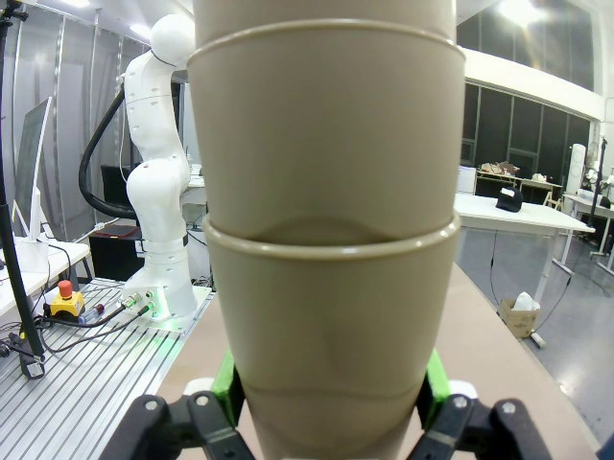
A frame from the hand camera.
### How much distance separates the camera from the point at (448, 164) (centimetres)? Roughly is fine.
7 cm.

### What's the depth to the point at (94, 221) (centimetres)? Roughly is fine.
407 cm.

### Calculate the distance from the point at (507, 431) to the point at (94, 221). Use centimetres. Roughly is fine.
500 cm.

